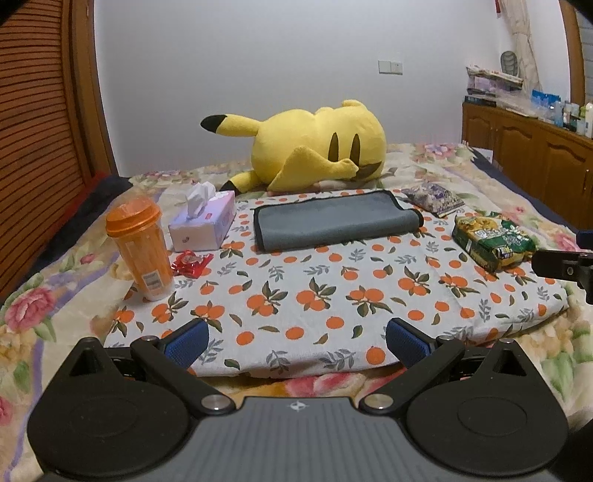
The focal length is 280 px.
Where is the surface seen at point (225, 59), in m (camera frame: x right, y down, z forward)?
(-0.461, -1.238, 1.363)

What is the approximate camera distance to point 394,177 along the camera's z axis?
0.803 metres

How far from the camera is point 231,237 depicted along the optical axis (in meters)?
0.513

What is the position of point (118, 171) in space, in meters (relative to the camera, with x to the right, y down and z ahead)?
(-1.345, -0.642, 1.663)

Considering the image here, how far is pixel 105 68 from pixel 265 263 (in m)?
2.026

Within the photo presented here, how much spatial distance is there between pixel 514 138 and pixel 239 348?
5.823 ft

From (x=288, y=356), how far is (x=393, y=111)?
1853 millimetres

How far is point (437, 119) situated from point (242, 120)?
1.627 meters

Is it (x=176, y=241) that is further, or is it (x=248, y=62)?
(x=248, y=62)

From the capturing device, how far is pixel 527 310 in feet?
0.933

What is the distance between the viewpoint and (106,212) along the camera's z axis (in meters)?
0.658

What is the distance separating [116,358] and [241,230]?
467 millimetres

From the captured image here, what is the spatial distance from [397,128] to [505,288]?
1696mm

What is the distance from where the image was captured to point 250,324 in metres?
0.324

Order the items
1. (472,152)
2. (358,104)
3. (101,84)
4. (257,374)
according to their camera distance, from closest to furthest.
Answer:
(257,374) < (358,104) < (472,152) < (101,84)

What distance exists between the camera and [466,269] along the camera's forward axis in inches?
14.63

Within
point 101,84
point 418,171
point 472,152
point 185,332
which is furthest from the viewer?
point 101,84

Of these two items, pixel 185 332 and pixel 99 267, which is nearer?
pixel 185 332

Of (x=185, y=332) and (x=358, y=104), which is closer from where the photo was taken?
(x=185, y=332)

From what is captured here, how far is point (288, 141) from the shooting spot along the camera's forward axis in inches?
26.63

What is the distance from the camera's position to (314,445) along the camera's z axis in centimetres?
4.6

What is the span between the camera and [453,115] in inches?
63.71

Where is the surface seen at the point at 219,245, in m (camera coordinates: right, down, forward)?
(-0.142, -0.022, 0.481)
